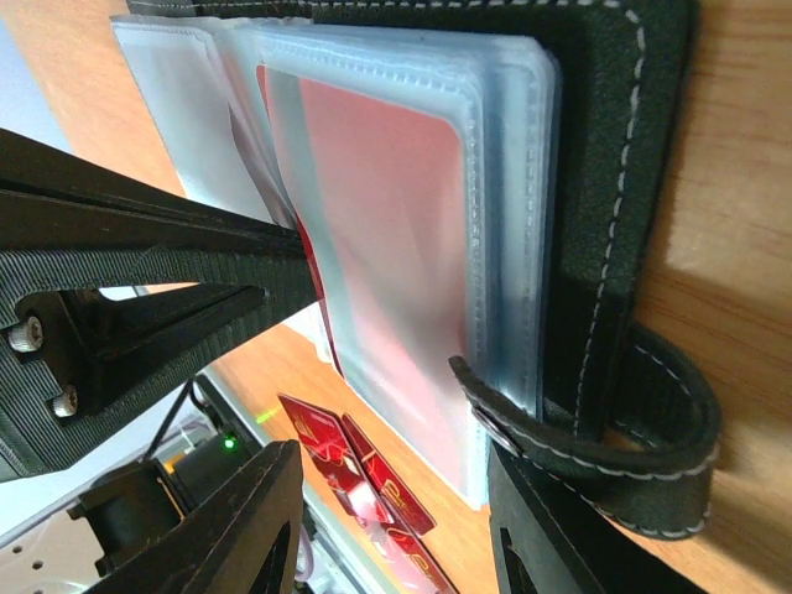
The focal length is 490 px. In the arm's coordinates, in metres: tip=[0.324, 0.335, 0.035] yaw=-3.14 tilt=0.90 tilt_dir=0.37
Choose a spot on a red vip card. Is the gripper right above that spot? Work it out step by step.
Red vip card: pixel (386, 482)
Going straight down, the gripper lands at: (441, 429)
Gap right in the image ≈ -0.035 m
Gap up in the image ≈ -0.094 m
Image right, in the arm's axes = (cos(yaw), sin(yaw)) = (cos(-3.14), sin(-3.14)) = (-1.000, -0.002)
Image up, in the arm's axes = (-sin(yaw), cos(yaw)) = (0.002, -1.000)
Move = gap right × image right + gap up × image up = -0.035 × (-1.000, -0.002) + (-0.094) × (0.002, -1.000) = (0.035, 0.094) m
Target = tip + move = (0.324, 0.335) + (0.035, 0.094) = (0.359, 0.429) m
Distance to move = √(0.035² + 0.094²) = 0.100 m
Lined up (within 0.02 m)? 0.100 ≥ 0.02, so no
